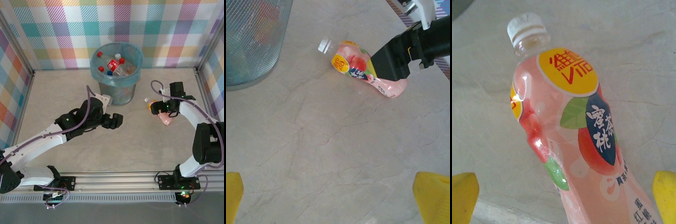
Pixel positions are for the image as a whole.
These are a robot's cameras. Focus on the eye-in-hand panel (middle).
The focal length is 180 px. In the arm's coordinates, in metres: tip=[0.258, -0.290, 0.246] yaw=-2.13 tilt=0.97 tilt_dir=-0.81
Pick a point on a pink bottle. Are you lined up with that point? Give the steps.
Pink bottle: pixel (359, 69)
Spot straight below the gripper: (279, 199)
Error right in the image ≈ 0.132 m
Error up in the image ≈ 0.240 m
Image right, in the arm's axes = (cos(yaw), sin(yaw)) = (cos(-2.13), sin(-2.13)) = (-0.531, -0.848)
Image up, in the arm's axes = (-sin(yaw), cos(yaw)) = (0.848, -0.531)
Move = error right × image right + error up × image up = 0.132 × (-0.531, -0.848) + 0.240 × (0.848, -0.531) = (0.133, -0.239) m
Target = tip + move = (0.258, -0.290) + (0.133, -0.239) = (0.391, -0.529) m
Distance to move = √(0.133² + (-0.239)²) = 0.274 m
Lined up (within 0.02 m)? 0.274 ≥ 0.02, so no
